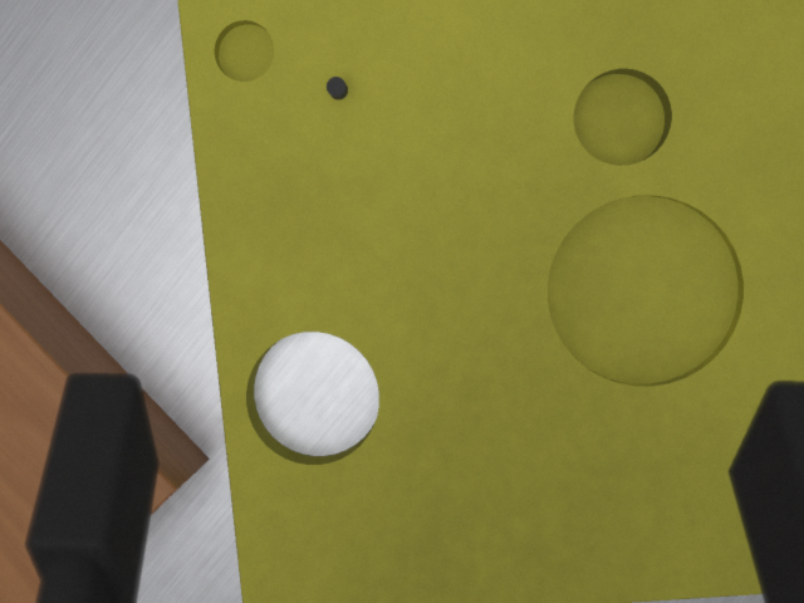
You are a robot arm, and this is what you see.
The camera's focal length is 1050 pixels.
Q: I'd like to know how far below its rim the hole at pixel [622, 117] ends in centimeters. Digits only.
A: 1
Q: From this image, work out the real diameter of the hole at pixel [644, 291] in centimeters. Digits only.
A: 5
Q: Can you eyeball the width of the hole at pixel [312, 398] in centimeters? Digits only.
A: 4
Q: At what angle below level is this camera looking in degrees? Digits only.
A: 86
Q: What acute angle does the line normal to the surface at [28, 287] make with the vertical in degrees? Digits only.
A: 90
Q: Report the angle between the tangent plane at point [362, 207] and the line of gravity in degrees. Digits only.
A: 90
